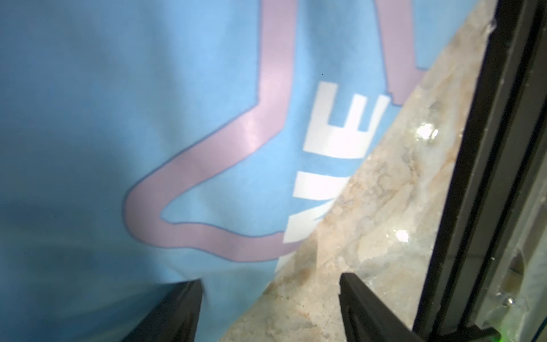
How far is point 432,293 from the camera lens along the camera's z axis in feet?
0.48

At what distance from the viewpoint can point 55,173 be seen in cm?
6.4

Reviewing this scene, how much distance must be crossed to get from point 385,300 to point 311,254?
78mm

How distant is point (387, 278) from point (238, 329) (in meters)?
0.10

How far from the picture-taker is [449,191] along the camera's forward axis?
0.12 meters

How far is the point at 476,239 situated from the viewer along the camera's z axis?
0.441 feet

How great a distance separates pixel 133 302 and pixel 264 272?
0.06 meters

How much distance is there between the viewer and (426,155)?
0.352 feet

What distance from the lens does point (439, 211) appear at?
0.402 feet

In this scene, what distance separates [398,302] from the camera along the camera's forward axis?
5.58 inches

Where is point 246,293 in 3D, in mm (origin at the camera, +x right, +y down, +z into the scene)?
(-13, 61, 102)

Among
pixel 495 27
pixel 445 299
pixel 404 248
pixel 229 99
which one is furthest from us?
pixel 445 299

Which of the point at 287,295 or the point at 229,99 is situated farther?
the point at 287,295

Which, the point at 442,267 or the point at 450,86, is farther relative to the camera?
the point at 442,267

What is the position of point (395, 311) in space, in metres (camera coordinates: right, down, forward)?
(0.095, 0.099, 0.145)

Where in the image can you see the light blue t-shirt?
(148, 118)

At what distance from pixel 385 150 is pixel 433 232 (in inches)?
2.90

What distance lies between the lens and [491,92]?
0.10 m
